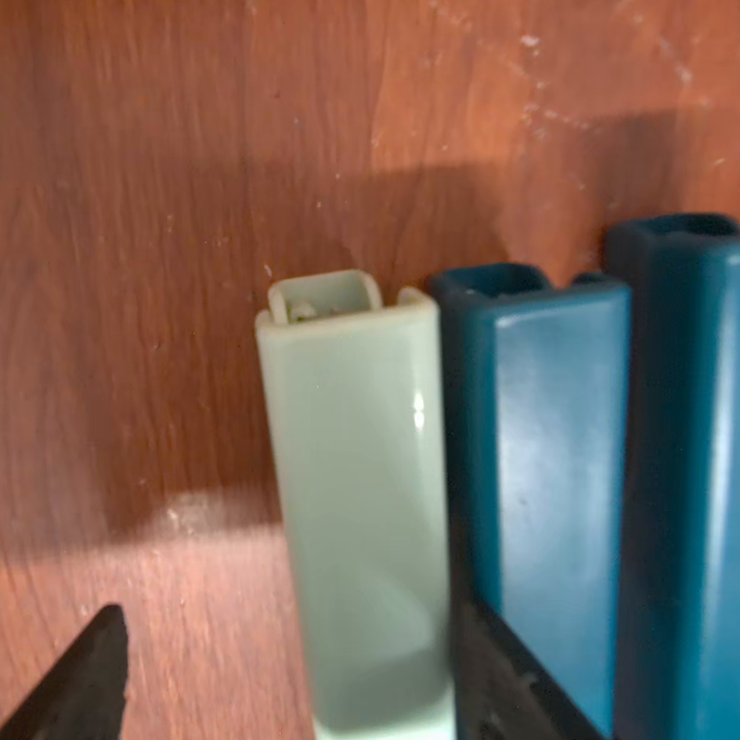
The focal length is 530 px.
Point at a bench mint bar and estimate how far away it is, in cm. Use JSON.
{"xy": [348, 469], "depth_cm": 8.0}
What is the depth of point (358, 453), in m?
0.080
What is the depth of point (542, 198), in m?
0.112
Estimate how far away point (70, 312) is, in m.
0.107
